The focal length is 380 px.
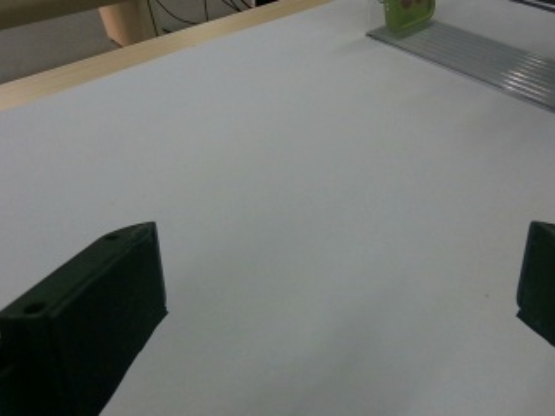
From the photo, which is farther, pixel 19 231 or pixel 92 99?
pixel 92 99

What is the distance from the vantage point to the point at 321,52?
14.97 inches

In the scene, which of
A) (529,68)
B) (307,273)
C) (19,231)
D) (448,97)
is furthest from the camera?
(529,68)

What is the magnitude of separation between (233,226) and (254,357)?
0.080 metres

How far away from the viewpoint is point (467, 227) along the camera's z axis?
22.0cm

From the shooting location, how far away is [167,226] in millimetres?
228

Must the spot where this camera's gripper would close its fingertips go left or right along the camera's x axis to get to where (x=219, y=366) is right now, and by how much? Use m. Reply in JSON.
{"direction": "left", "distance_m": 0.045}

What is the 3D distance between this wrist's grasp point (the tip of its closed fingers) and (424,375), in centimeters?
9.7

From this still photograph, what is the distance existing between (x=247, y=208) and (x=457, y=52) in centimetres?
29.2

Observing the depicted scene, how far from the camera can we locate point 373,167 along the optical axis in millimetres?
259

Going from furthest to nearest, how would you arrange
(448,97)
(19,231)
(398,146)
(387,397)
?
(448,97)
(398,146)
(19,231)
(387,397)

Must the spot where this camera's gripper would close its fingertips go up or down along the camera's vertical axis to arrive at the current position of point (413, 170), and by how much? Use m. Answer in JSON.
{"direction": "up", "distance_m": 0.034}

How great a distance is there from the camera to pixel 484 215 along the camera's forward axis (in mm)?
227

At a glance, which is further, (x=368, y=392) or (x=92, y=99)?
(x=92, y=99)

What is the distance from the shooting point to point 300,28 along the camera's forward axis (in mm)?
419

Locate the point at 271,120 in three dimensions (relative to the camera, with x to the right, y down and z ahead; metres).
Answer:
(-0.004, -0.069, 0.300)

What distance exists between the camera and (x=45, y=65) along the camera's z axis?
169.3 cm

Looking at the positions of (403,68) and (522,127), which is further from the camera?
(403,68)

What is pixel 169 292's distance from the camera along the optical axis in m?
0.197

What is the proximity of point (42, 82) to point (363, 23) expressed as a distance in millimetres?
339

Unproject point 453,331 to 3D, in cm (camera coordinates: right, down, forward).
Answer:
(8.6, 6.1, 17.6)

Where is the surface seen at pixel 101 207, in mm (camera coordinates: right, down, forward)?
(-106, -1, 239)

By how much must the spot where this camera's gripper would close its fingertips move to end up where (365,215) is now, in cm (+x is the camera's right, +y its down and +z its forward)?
(3.5, -0.3, 11.7)

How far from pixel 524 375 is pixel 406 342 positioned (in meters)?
0.054

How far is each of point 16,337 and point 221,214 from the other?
6.79 inches

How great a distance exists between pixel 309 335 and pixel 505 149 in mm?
210

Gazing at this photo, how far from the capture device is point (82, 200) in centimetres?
24.4
